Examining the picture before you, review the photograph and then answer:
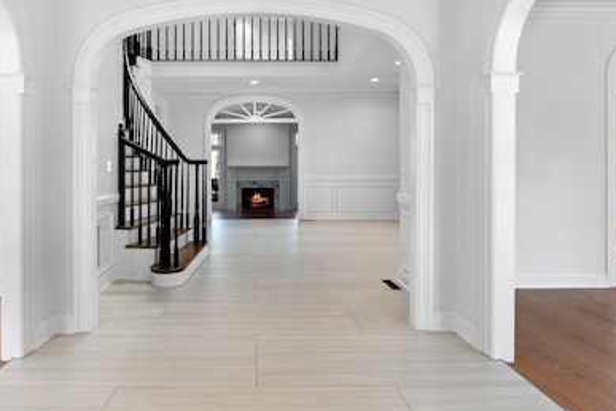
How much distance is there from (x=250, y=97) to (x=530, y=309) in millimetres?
7739

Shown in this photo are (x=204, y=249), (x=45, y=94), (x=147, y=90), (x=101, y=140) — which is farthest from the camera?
(x=147, y=90)

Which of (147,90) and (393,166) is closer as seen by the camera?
(147,90)

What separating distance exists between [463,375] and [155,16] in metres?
3.20

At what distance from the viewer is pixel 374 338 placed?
4030 millimetres

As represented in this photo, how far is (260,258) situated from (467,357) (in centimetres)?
373

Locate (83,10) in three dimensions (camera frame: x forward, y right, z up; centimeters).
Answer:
(375, -168, 145)

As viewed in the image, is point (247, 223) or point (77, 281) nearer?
point (77, 281)

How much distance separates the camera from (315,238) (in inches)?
354

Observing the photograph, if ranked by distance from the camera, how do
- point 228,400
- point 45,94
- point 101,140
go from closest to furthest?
point 228,400 → point 45,94 → point 101,140

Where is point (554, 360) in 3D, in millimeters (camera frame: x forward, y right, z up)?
(3743, 1571, -986)

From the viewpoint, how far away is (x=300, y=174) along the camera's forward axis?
11667 millimetres

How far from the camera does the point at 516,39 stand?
3.58 meters

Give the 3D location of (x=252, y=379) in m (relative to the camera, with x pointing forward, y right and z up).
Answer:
(3.22, -0.34, -1.01)

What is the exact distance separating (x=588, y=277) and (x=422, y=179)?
2735 mm

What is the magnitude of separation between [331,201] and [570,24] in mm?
6746

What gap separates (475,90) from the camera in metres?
3.84

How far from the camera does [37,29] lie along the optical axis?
349 cm

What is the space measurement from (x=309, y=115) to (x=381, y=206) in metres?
2.51

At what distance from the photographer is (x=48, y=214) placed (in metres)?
3.75

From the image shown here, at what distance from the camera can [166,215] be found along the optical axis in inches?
212

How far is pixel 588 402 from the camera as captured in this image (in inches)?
123

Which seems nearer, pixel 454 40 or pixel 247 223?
pixel 454 40
